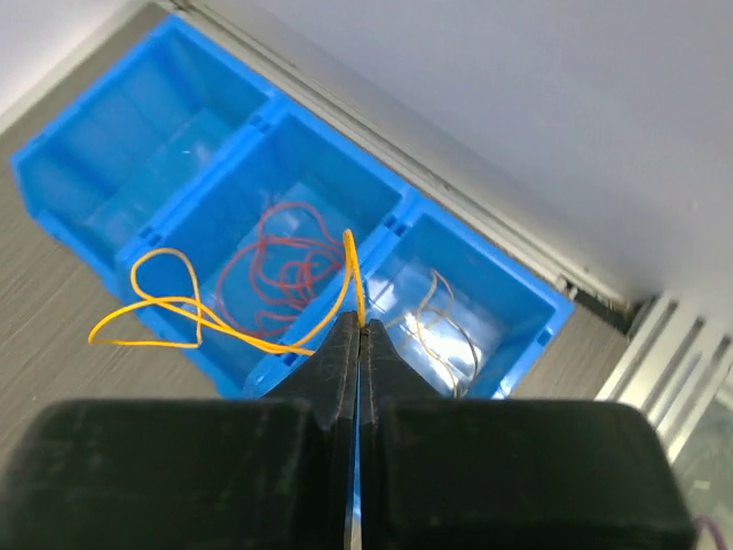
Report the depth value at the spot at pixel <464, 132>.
Roughly 18.2 in.
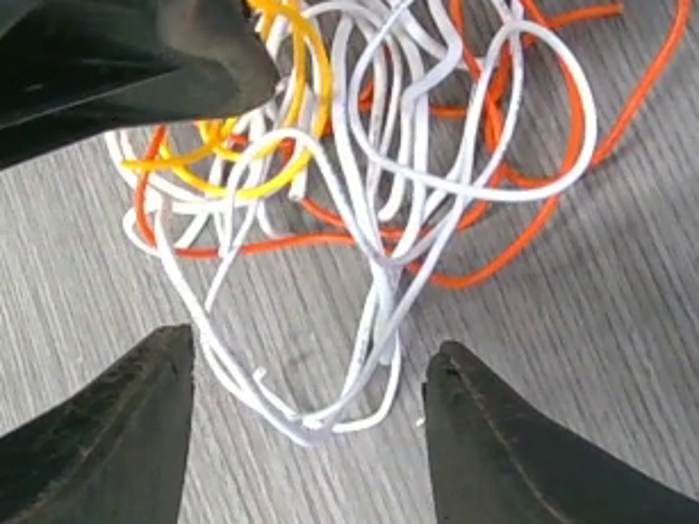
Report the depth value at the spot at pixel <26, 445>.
Roughly 3.7 in.
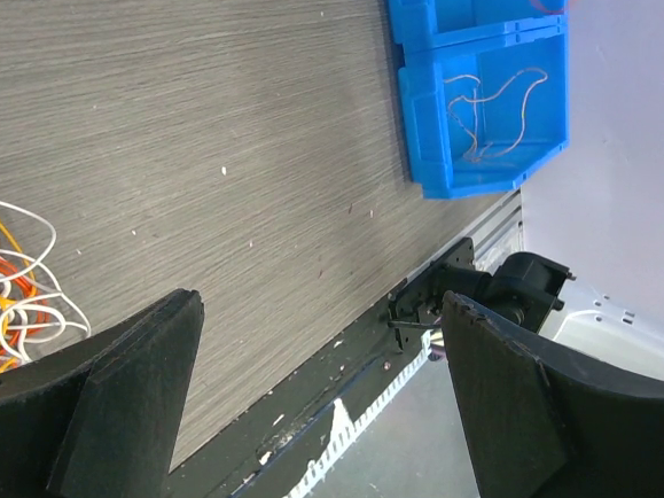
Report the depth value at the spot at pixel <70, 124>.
Roughly 9.9 in.
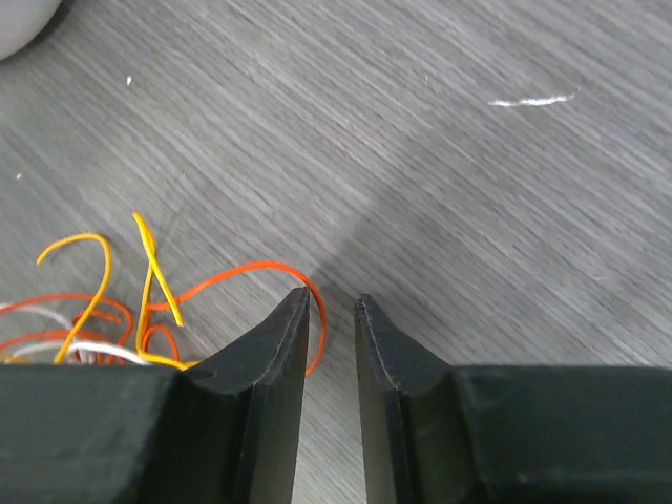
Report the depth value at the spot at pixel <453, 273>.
Roughly 5.7 in.
